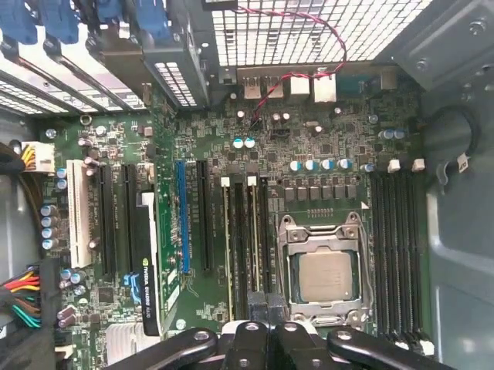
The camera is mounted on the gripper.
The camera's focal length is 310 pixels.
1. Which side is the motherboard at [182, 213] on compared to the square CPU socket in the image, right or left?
left
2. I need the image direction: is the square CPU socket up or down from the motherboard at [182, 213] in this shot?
down
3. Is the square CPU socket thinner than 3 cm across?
no
